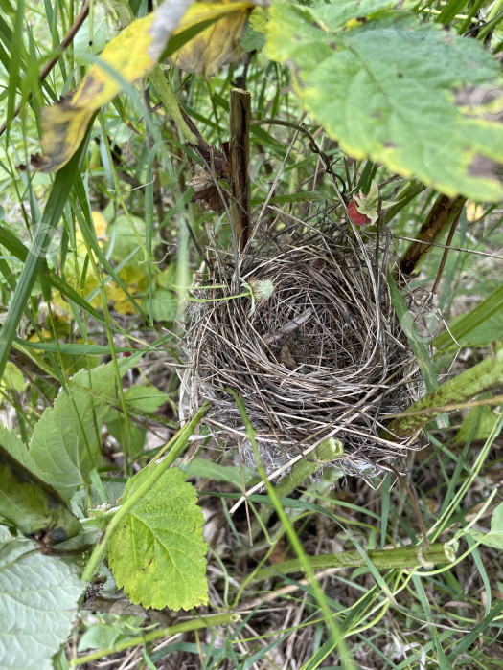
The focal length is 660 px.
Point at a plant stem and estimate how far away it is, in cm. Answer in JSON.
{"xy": [375, 555], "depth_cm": 32.2}
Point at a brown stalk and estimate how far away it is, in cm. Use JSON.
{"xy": [239, 163], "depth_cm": 31.1}
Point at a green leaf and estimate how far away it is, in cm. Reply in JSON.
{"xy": [162, 546], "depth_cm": 29.2}
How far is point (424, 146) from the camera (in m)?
0.19
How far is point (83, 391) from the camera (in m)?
0.34
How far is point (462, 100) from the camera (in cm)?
19.4
